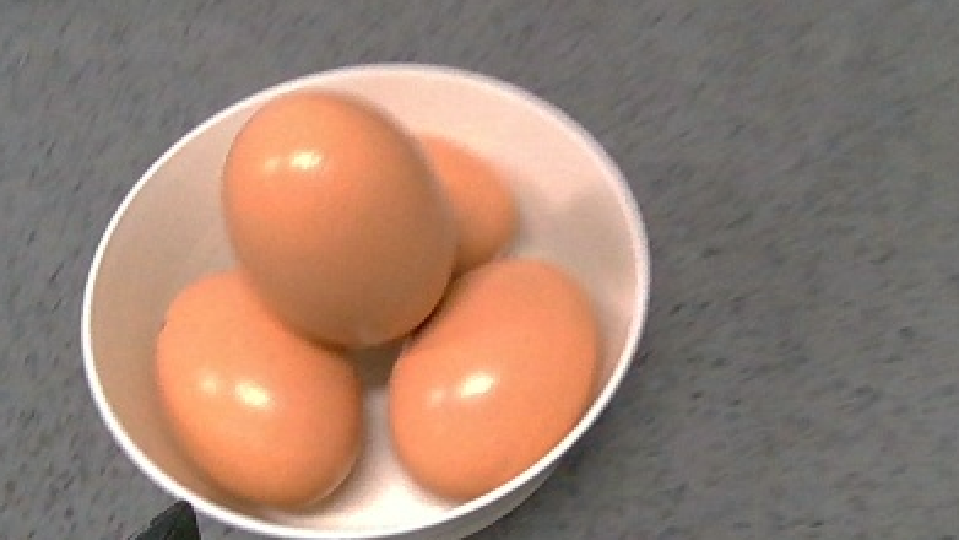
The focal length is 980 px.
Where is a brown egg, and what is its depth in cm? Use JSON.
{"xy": [491, 384], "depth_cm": 19.2}
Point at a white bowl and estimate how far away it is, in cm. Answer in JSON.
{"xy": [165, 239], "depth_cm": 22.4}
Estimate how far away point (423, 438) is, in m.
0.19
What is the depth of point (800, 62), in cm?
29.9
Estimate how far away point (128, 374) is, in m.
0.20
